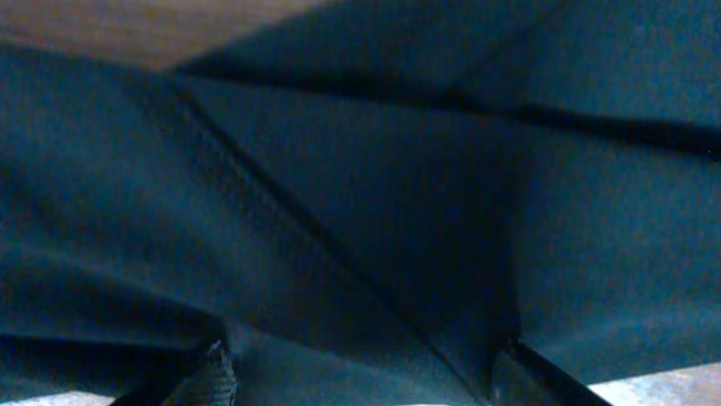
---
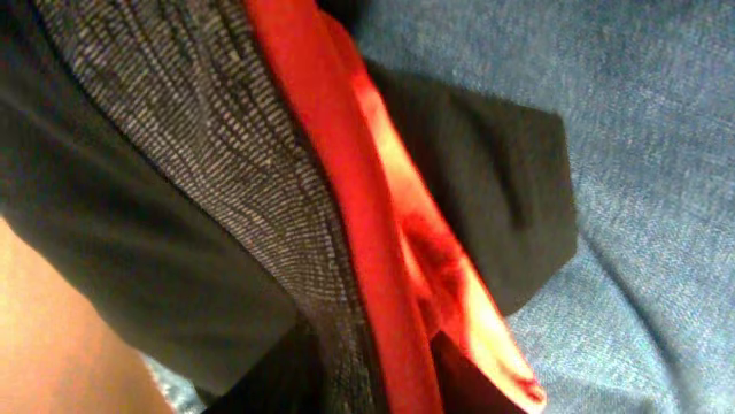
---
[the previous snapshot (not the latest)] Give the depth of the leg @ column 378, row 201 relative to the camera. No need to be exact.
4 inches, roughly.
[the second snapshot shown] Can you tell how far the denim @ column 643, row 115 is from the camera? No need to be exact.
Around 4 inches.
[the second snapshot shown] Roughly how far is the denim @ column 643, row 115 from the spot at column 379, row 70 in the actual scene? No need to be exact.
Roughly 3 inches.
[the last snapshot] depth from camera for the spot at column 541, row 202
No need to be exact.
4 inches or so.
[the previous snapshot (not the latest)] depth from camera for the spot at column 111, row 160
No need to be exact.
Depth: 4 inches.
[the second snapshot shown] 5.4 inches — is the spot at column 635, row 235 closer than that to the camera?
Yes
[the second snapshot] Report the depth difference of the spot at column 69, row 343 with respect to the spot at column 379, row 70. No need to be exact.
10 inches more distance.
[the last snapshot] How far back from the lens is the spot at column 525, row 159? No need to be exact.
Around 4 inches.
